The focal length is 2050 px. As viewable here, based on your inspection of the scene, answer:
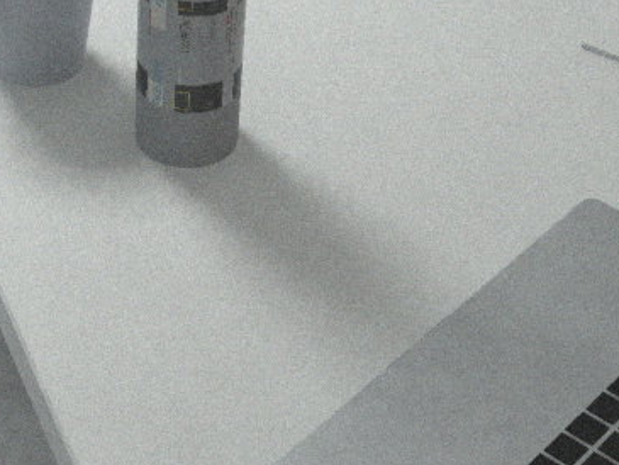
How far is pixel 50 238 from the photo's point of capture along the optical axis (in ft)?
3.657

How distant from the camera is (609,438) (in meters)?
1.014

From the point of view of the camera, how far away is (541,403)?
3.381 ft

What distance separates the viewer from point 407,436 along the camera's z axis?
1006mm

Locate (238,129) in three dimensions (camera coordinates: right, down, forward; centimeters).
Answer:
(-4.1, -5.9, 118.3)

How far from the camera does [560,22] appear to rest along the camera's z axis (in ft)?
4.277

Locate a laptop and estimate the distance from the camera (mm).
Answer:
(616,443), 1012 mm

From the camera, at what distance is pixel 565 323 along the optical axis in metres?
1.076

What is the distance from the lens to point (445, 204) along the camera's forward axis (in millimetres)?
1160

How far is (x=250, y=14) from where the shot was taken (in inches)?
50.66

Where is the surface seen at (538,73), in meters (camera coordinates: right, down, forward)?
(0.141, -0.097, 1.261)
